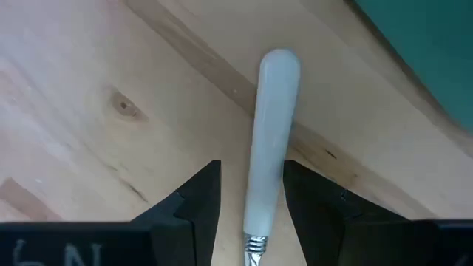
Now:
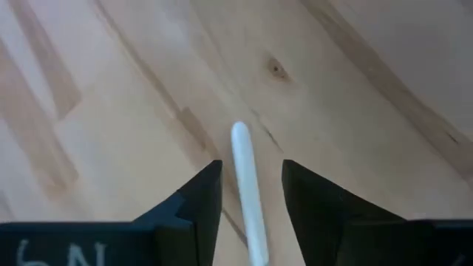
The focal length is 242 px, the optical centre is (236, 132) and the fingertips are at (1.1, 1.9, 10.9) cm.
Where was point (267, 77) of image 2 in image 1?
[114, 117]
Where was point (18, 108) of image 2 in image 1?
out of view
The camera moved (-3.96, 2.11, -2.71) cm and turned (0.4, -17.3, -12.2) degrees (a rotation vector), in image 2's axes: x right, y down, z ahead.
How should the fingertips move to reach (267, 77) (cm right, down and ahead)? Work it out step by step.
In image 1: (114, 117)
Lens distortion: small
Without the rotation = (114, 117) rotated by (-0.4, 17.3, 12.2) degrees = (200, 104)
Parallax in x = 200 - 267 = -67 px
Pixels from centre = 200 - 236 = -36 px
Depth = (focal length * move right - pixels from centre * move ahead) / parallax = (242 * (-3.96) - (-36) * (-2.71)) / (-67) = (-958.32 - 97.56) / (-67) = -1055.88 / (-67) = 15.8 cm
Right of the camera = (x - centre x) * depth / focal length = (267 - 236) * 15.8 / 242 = 2.0 cm
Down from the camera = (y - centre y) * depth / focal length = (77 - 132) * 15.8 / 242 = -3.6 cm
From the fingertips = (right, down, depth) - fingertips = (2.0, -3.6, 15.8) - (1.1, 1.9, 10.9) = (0.9, -5.5, 4.9) cm
Between the fingers? no
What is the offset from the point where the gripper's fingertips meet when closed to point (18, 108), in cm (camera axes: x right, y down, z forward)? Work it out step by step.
In image 1: out of view, so can't triangulate
Estimated depth ≈ 22.5 cm
Right of the camera ≈ -20.5 cm
Down from the camera ≈ -2.3 cm
From the fingertips = (right, down, depth) - fingertips = (-20.5, -2.3, 22.5) - (1.1, 1.9, 10.9) = (-21.6, -4.2, 11.6) cm
Between the fingers? no
